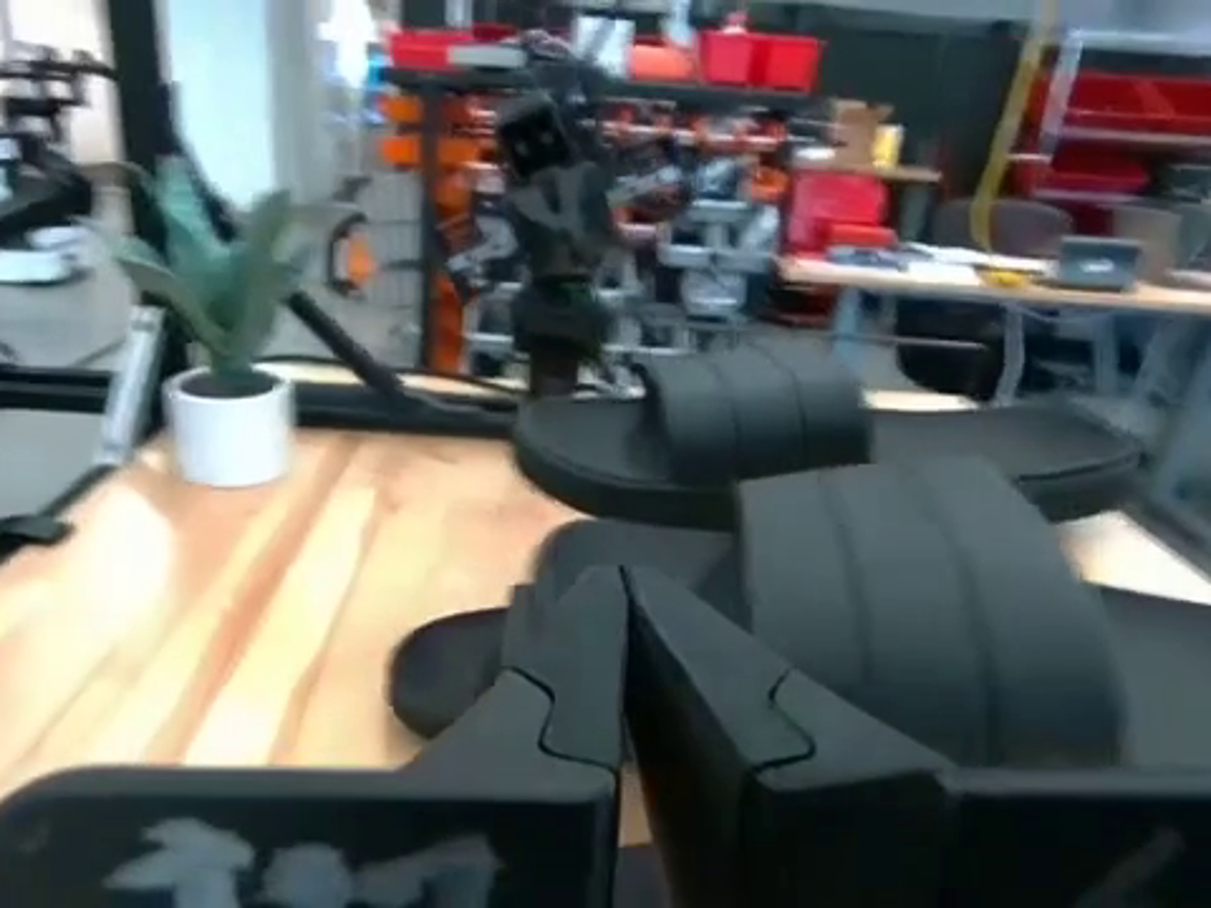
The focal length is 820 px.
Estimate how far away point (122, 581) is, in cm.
51.7
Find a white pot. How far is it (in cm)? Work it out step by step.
Position in the image: (228, 430)
Endpoints: (170, 426), (293, 426)
Size in pixels = 293 - 170 = 123 px
Physical size ≈ 9.3 cm
Depth = focal length · physical size / size in pixels = 820 · 9.3 / 123 = 62.0 cm
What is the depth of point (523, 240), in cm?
55.8
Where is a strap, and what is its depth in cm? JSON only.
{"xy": [924, 606], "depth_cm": 17.6}
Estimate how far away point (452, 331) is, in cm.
243.8
